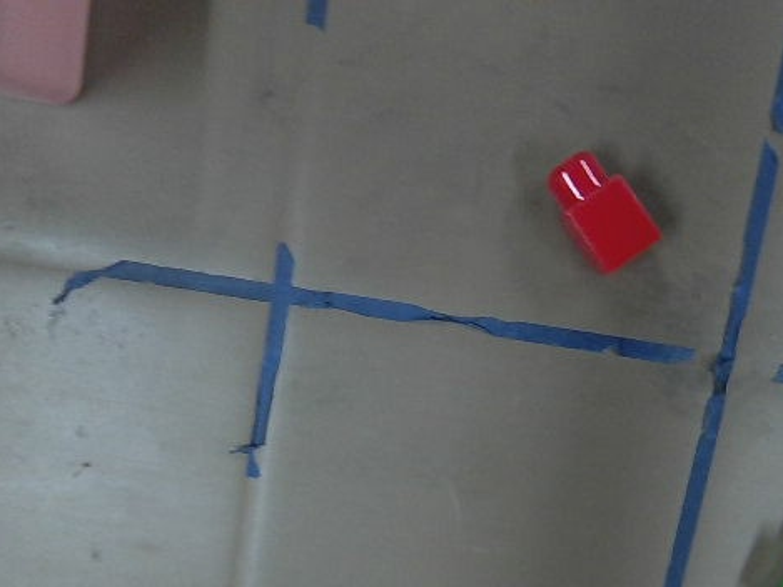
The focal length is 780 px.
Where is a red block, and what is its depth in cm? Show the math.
Position in the image: (606, 210)
Edge pixels: (567, 161), (633, 259)
Span in pixels = √((633 − 567)² + (259 − 161)²) = 118 px
Physical span ≈ 5.8 cm
Distance = focal length × physical span ÷ span in pixels = 780 × 5.8 ÷ 118 = 38.3 cm
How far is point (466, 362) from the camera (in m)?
0.417
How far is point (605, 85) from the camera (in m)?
0.392
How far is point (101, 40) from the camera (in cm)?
39.4
